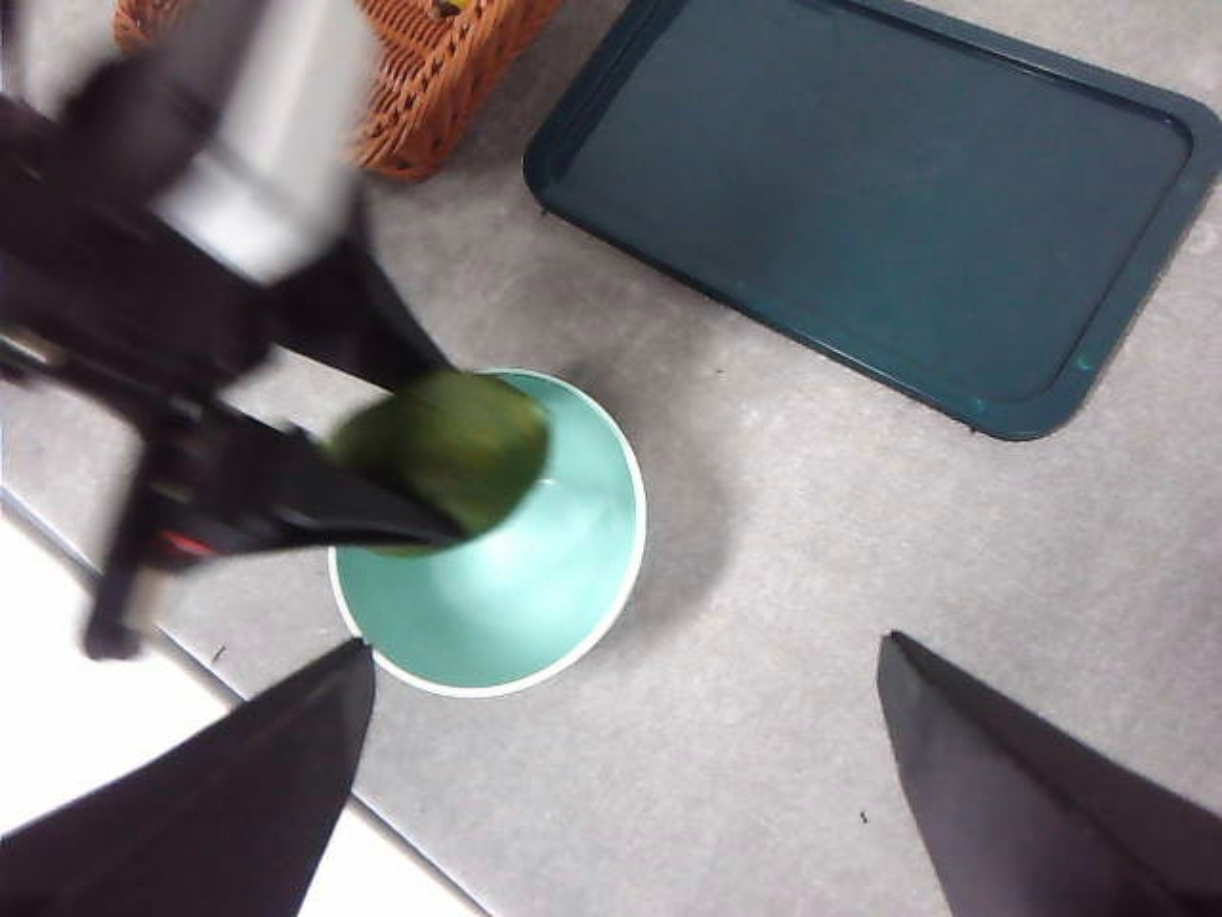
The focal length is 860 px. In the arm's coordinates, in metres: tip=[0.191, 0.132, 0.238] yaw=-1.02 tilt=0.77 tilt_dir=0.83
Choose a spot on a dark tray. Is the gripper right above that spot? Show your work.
Dark tray: pixel (948, 201)
Going straight down, the gripper lands at: (772, 740)
Error right in the image ≈ 0.084 m
Error up in the image ≈ 0.215 m
Image right, in the arm's axes = (cos(yaw), sin(yaw)) = (cos(-1.02), sin(-1.02)) = (0.523, -0.852)
Image up, in the arm's axes = (-sin(yaw), cos(yaw)) = (0.852, 0.523)
Move = error right × image right + error up × image up = 0.084 × (0.523, -0.852) + 0.215 × (0.852, 0.523) = (0.227, 0.041) m
Target = tip + move = (0.191, 0.132) + (0.227, 0.041) = (0.418, 0.173) m
Length of the move = √(0.227² + 0.041²) = 0.231 m
Lined up (within 0.02 m)? 0.231 ≥ 0.02, so no
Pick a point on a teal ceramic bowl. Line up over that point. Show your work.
Teal ceramic bowl: pixel (485, 616)
Going straight down, the gripper lands at: (772, 740)
Error right in the image ≈ -0.110 m
Error up in the image ≈ 0.046 m
Image right, in the arm's axes = (cos(yaw), sin(yaw)) = (cos(-1.02), sin(-1.02)) = (0.523, -0.852)
Image up, in the arm's axes = (-sin(yaw), cos(yaw)) = (0.852, 0.523)
Move = error right × image right + error up × image up = -0.110 × (0.523, -0.852) + 0.046 × (0.852, 0.523) = (-0.018, 0.118) m
Target = tip + move = (0.191, 0.132) + (-0.018, 0.118) = (0.173, 0.250) m
Length of the move = √((-0.018)² + 0.118²) = 0.119 m
Lined up before the move (within 0.02 m)? 0.119 ≥ 0.02, so no
